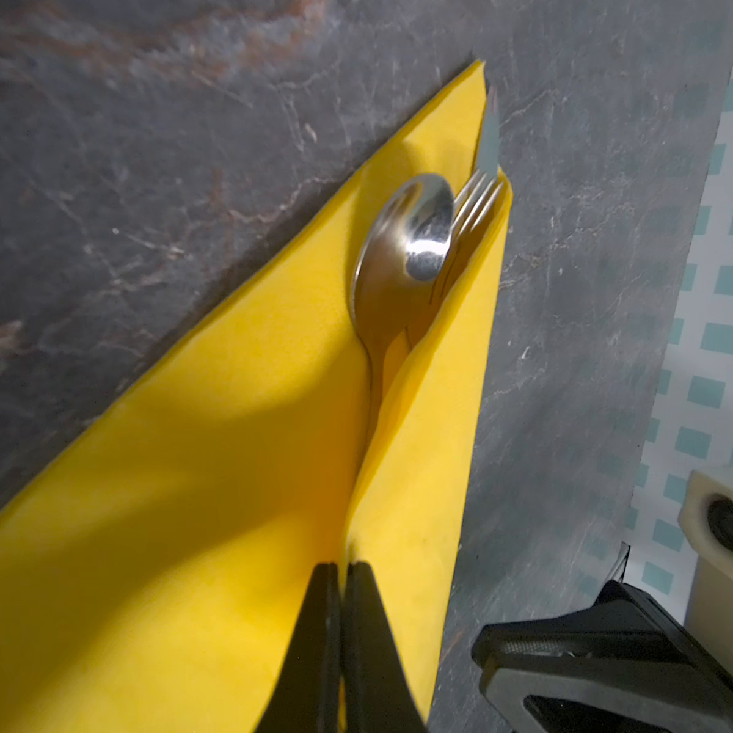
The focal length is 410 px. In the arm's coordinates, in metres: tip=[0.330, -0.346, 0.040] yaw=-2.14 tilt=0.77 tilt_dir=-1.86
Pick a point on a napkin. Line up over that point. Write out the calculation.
Napkin: at (110, 614)
Spot straight below the gripper: (278, 538)
Gap right in the image ≈ -0.040 m
Gap up in the image ≈ 0.004 m
Image right, in the arm's axes = (cos(yaw), sin(yaw)) = (cos(-2.14), sin(-2.14)) = (-0.539, -0.842)
Image up, in the arm's axes = (-sin(yaw), cos(yaw)) = (0.842, -0.539)
Move = gap right × image right + gap up × image up = -0.040 × (-0.539, -0.842) + 0.004 × (0.842, -0.539) = (0.025, 0.032) m
Target = tip + move = (0.330, -0.346) + (0.025, 0.032) = (0.355, -0.314) m
Distance to move = √(0.025² + 0.032²) = 0.041 m
Already lined up (within 0.02 m)? 0.041 ≥ 0.02, so no
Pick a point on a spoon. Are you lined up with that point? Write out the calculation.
Spoon: at (408, 242)
Spot straight below the gripper: (278, 538)
Gap right in the image ≈ 0.038 m
Gap up in the image ≈ 0.072 m
Image right, in the arm's axes = (cos(yaw), sin(yaw)) = (cos(-2.14), sin(-2.14)) = (-0.539, -0.842)
Image up, in the arm's axes = (-sin(yaw), cos(yaw)) = (0.842, -0.539)
Move = gap right × image right + gap up × image up = 0.038 × (-0.539, -0.842) + 0.072 × (0.842, -0.539) = (0.040, -0.071) m
Target = tip + move = (0.330, -0.346) + (0.040, -0.071) = (0.370, -0.417) m
Distance to move = √(0.040² + (-0.071)²) = 0.081 m
Lined up (within 0.02 m)? 0.081 ≥ 0.02, so no
